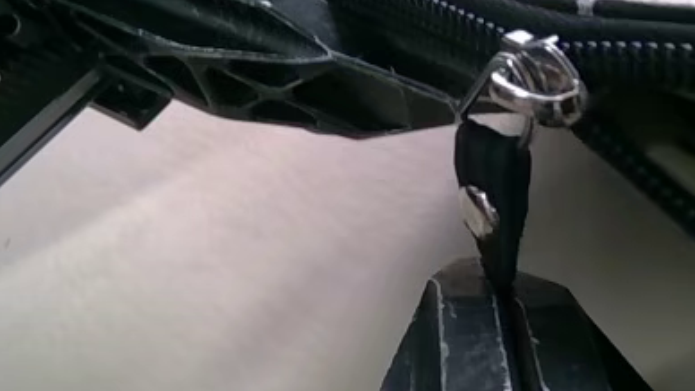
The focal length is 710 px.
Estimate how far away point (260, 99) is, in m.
0.105
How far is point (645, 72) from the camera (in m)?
0.067
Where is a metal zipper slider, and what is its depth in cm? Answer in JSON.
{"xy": [532, 79], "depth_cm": 7.0}
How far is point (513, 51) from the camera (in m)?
0.072
